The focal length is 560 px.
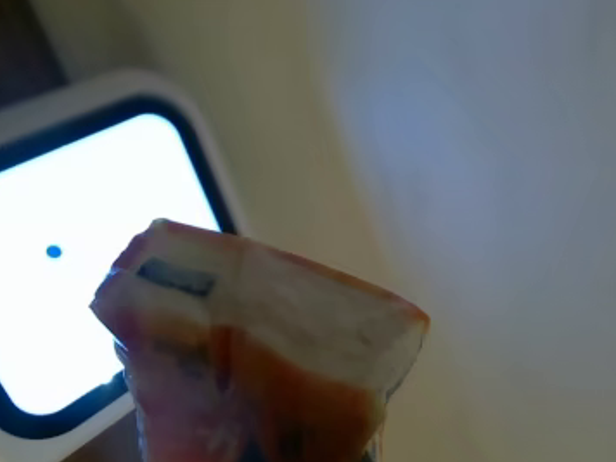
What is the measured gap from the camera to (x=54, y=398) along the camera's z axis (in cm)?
14.7

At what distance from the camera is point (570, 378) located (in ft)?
0.675

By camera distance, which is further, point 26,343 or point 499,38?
point 499,38

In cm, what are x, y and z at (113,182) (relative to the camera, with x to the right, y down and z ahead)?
(-5.4, -1.3, 15.6)

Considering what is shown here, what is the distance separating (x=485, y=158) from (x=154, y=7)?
131mm

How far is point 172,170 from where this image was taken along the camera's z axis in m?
0.166

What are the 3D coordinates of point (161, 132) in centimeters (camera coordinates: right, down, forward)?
(-4.3, -2.9, 16.4)

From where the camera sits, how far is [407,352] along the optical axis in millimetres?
80

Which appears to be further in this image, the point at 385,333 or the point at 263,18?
the point at 263,18

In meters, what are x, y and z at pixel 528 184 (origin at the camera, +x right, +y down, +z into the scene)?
(0.070, -0.015, 0.181)

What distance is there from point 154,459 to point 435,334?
142 millimetres

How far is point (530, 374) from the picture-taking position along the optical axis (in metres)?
0.212

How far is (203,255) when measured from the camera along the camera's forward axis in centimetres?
9.1

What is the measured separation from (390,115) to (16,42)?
154mm

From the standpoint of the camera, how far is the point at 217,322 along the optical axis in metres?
0.080

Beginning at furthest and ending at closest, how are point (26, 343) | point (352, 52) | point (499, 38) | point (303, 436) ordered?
point (352, 52)
point (499, 38)
point (26, 343)
point (303, 436)

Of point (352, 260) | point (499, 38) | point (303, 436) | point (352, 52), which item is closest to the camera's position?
point (303, 436)

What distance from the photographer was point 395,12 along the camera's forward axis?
0.572 feet

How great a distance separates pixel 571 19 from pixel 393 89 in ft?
0.178

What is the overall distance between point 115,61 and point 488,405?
0.207 metres

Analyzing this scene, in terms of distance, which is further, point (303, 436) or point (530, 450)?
point (530, 450)

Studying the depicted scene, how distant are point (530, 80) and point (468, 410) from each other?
0.136 m

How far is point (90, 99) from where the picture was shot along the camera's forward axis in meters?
0.153
